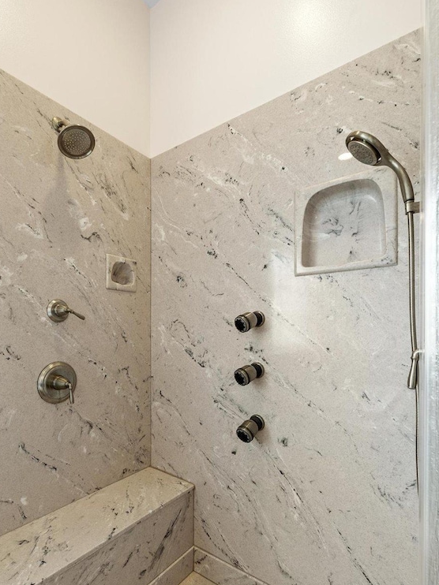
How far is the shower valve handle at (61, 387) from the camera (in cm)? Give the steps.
Edge pixels: (51, 381), (74, 401)
Real size ≈ 11.1 cm
Size in the image = √((74 − 51)² + (401 − 381)²) = 30 px
Focal length ≈ 320 px
Distance = focal length × real size / size in the image = 320 × 11.1 / 30 = 118.4 cm
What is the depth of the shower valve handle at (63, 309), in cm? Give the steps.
Edge pixels: (49, 319), (84, 315)
Real size ≈ 13.2 cm
Size in the image = √((84 − 49)² + (319 − 315)²) = 35 px
Distance = focal length × real size / size in the image = 320 × 13.2 / 35 = 120.7 cm
